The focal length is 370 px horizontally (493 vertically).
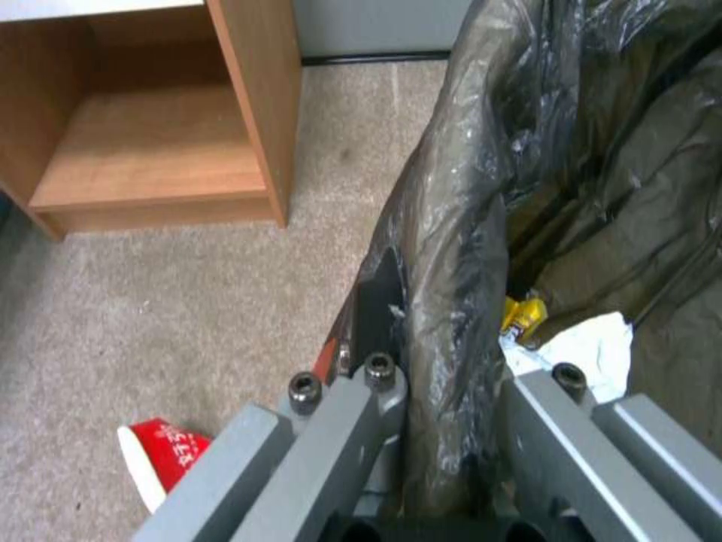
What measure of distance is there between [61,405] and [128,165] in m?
0.28

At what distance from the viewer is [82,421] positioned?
1.582 ft

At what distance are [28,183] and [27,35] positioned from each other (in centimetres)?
17.4

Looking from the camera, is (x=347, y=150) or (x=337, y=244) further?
(x=347, y=150)

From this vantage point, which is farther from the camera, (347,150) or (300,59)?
(300,59)

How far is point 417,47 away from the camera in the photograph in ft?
2.37

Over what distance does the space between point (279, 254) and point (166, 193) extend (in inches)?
7.05

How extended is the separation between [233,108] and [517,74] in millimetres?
562

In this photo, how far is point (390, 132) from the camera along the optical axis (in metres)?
0.66

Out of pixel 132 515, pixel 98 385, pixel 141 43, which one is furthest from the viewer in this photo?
pixel 141 43

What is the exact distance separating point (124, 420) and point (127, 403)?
0.02 m

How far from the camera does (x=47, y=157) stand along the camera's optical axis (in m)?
0.58

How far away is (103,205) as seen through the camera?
549mm

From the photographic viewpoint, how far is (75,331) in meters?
0.54

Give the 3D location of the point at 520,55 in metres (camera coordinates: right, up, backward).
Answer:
(0.061, 0.064, -0.139)

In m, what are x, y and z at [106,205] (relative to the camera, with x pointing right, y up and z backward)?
(-0.386, 0.081, -0.549)

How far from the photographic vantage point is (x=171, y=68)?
66.7 centimetres

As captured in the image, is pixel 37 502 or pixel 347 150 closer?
pixel 37 502

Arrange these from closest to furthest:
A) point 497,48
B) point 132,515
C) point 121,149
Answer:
point 497,48, point 132,515, point 121,149

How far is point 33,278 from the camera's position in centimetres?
58.0

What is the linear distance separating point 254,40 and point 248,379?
329 mm

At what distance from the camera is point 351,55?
74.0 centimetres

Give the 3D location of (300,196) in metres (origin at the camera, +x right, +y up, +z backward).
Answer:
(-0.102, 0.100, -0.612)
